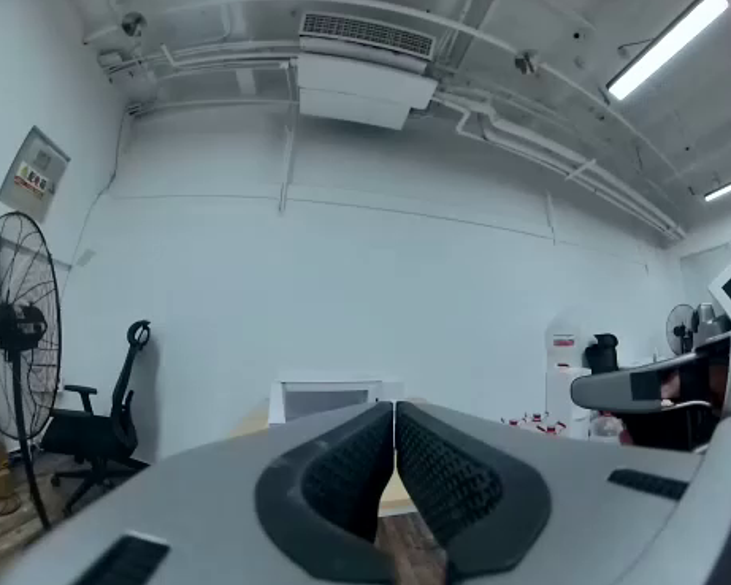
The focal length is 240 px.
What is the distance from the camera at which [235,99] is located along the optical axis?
1.812 meters

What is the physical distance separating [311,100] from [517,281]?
2.521 meters

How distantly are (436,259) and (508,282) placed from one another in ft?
2.573

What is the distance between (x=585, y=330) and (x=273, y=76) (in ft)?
14.698

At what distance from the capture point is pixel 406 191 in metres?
2.071

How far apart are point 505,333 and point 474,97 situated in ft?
7.224

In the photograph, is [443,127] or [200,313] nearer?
[200,313]

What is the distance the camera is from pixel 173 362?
1.531m

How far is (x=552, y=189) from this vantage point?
244.7cm

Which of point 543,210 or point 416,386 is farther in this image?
point 543,210

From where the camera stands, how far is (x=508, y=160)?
94.01 inches

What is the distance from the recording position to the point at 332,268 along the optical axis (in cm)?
183.4

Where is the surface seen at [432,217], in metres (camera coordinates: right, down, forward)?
(0.595, -0.678, 2.053)

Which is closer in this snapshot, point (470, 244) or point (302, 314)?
point (302, 314)

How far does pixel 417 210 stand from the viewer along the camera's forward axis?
2045 millimetres

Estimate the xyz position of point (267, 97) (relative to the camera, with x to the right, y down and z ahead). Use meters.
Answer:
(-1.015, -1.897, 1.905)

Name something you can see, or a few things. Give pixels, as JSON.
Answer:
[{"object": "oven", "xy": [330, 401]}]

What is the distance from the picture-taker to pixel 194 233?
1716mm
